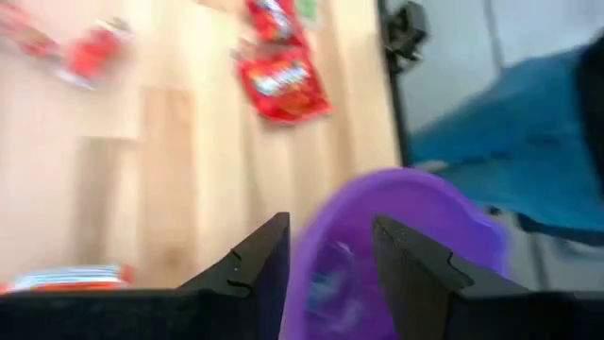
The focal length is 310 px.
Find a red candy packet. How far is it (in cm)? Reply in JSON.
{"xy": [279, 78], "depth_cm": 30.8}
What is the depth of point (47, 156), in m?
0.226
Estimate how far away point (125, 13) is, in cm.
27.0
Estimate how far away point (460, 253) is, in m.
0.212
